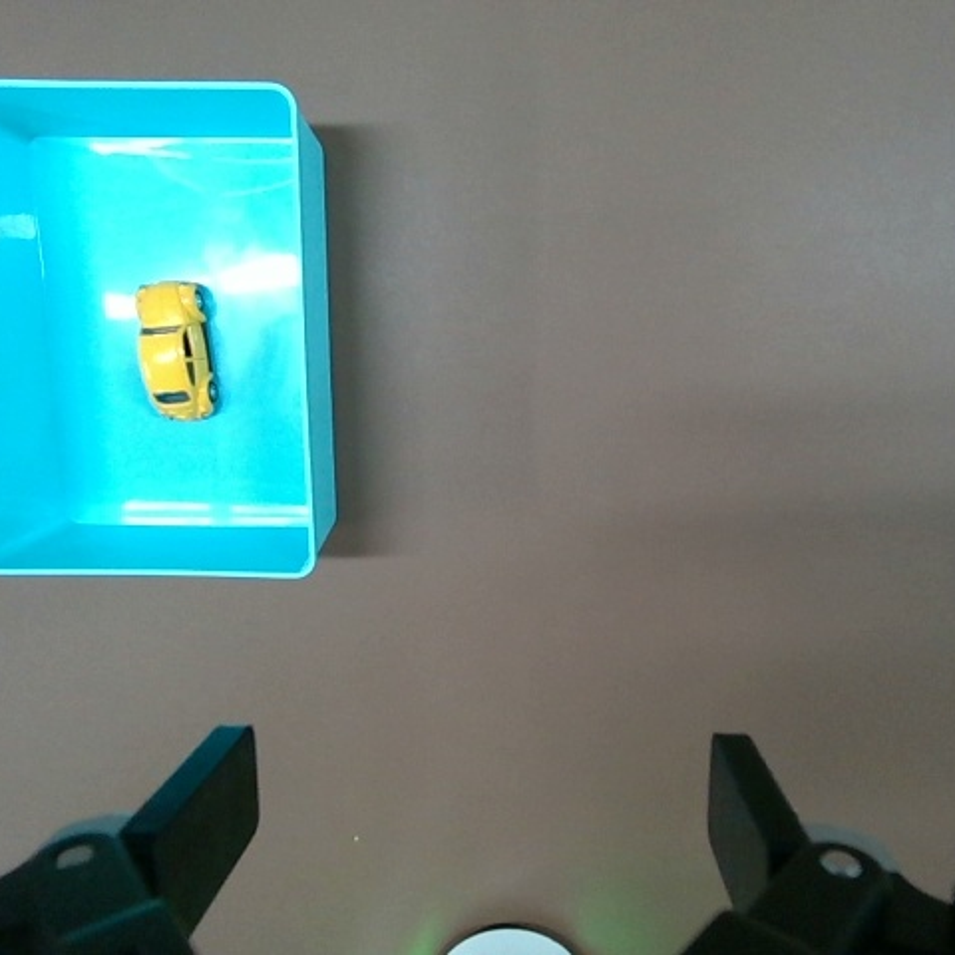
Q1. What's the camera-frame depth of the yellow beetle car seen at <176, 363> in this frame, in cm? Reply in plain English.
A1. In this image, the depth of the yellow beetle car seen at <176, 363> is roughly 56.5 cm.

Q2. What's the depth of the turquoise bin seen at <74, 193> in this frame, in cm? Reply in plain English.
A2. In this image, the depth of the turquoise bin seen at <74, 193> is roughly 57.8 cm.

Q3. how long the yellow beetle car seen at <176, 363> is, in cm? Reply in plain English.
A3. Along its longest axis, the yellow beetle car seen at <176, 363> measures 10.3 cm.

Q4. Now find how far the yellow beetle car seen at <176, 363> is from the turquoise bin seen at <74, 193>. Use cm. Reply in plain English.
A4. In the real scene, the turquoise bin seen at <74, 193> and the yellow beetle car seen at <176, 363> are separated by 15.6 cm, point to point.

